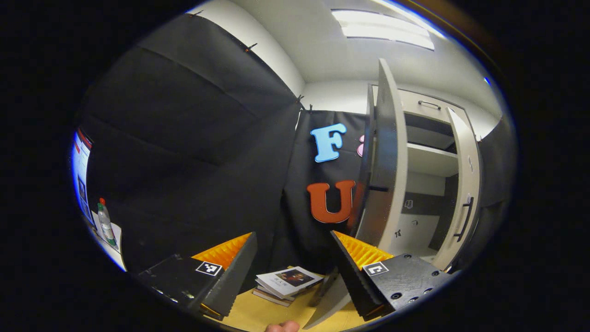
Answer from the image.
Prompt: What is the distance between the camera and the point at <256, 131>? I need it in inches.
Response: 29.6

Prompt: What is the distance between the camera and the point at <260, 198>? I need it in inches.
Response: 31.4

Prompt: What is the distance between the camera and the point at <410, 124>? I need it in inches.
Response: 17.1

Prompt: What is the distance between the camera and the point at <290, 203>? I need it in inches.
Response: 36.8

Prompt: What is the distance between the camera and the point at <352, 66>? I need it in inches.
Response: 55.9

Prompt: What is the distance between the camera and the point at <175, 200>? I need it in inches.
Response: 17.1

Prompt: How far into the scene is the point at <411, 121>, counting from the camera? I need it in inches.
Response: 16.2

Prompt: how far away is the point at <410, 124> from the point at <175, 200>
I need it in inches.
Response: 39.7

